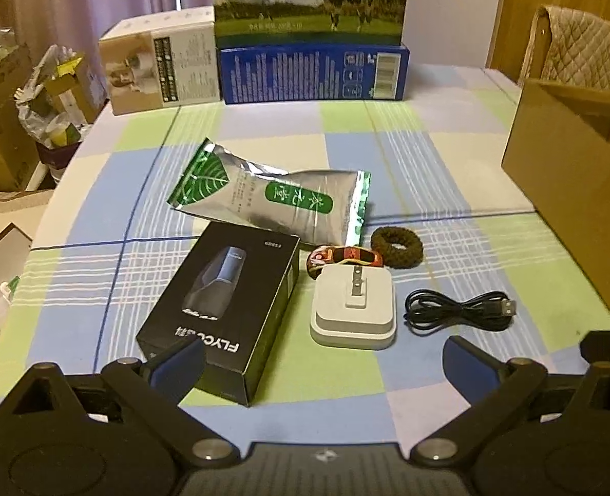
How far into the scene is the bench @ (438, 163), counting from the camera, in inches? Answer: 17.5 inches
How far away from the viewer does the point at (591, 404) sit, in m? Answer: 0.062 meters
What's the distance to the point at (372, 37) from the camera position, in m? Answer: 0.487 meters
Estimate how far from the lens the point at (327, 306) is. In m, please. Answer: 0.271 meters
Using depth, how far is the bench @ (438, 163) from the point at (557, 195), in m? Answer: 0.155 meters
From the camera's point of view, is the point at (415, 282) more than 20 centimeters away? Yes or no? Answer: Yes
